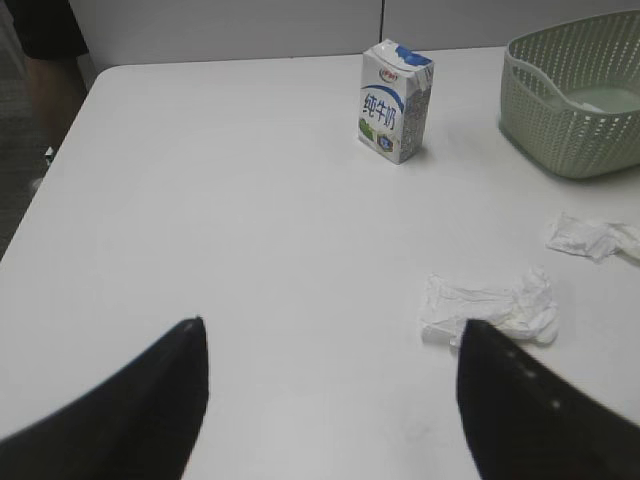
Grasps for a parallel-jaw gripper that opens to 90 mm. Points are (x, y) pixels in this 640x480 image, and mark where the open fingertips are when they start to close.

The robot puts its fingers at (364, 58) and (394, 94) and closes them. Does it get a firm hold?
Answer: No

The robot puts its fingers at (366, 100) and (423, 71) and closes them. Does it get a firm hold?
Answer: Yes

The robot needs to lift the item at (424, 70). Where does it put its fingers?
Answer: [[356, 90], [439, 80]]

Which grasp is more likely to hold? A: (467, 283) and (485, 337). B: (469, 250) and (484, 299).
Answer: A

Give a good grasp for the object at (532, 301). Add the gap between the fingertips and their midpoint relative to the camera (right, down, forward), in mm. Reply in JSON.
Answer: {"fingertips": [[468, 276], [490, 345]], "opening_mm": 65, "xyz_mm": [126, 68, 398]}

